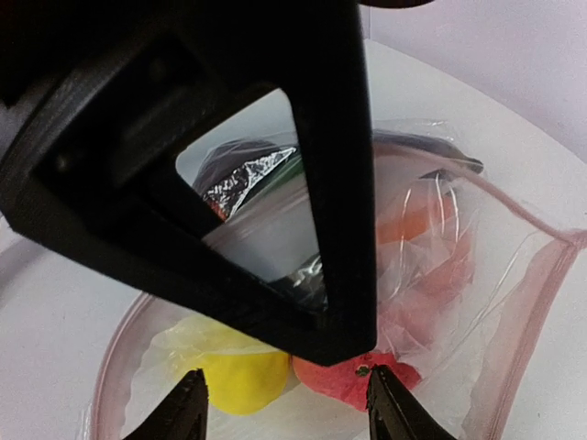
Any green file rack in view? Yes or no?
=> no
